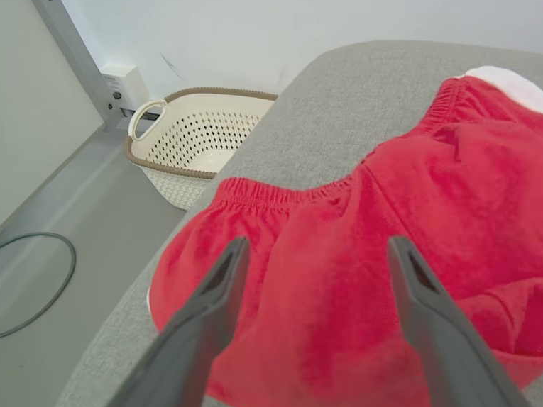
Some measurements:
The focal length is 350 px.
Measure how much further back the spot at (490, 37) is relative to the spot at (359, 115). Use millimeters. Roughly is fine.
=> 174 millimeters.
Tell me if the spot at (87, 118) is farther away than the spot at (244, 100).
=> Yes.
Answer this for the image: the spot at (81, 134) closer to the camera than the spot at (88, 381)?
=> No.
